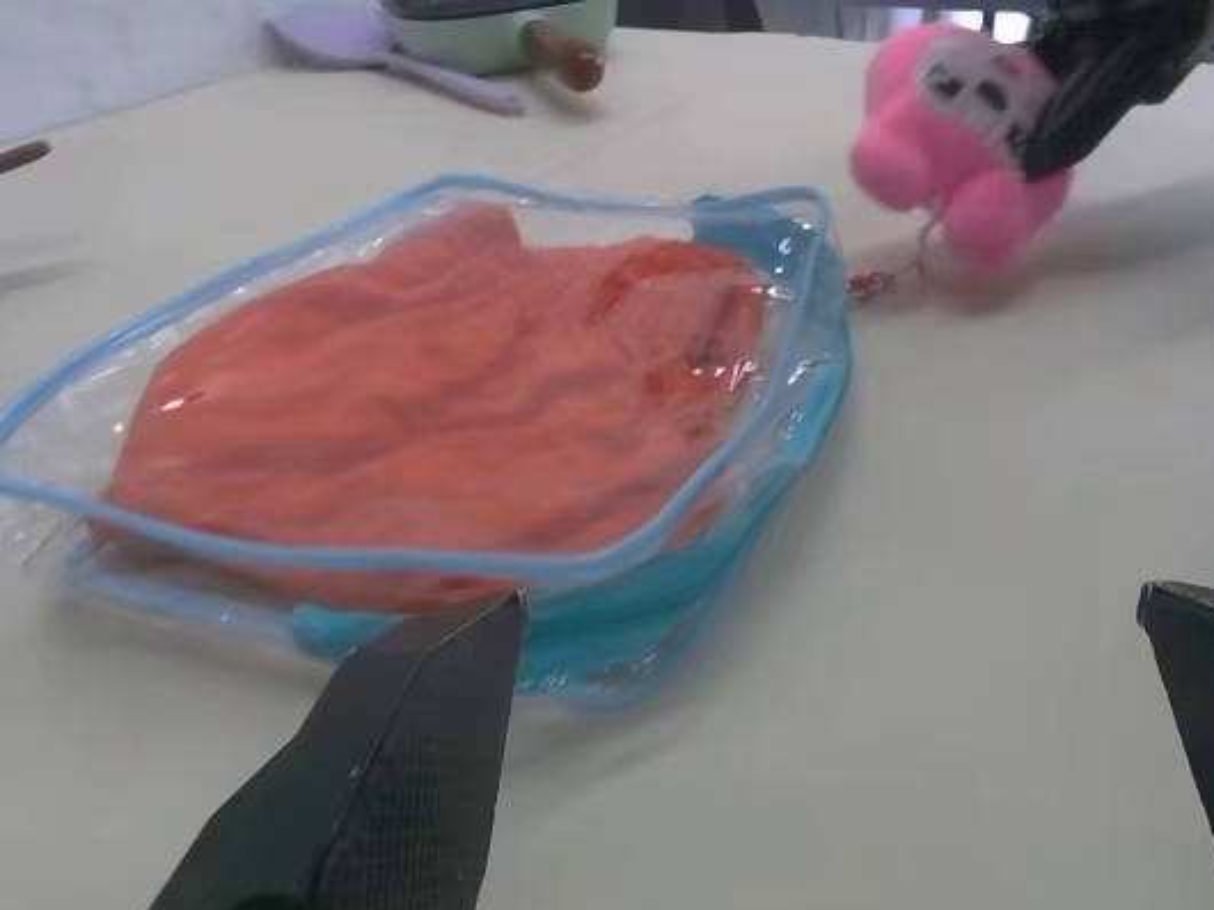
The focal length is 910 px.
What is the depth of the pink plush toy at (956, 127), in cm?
35.5
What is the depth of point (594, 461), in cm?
24.4
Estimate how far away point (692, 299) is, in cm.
30.9
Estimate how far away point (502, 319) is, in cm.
29.8
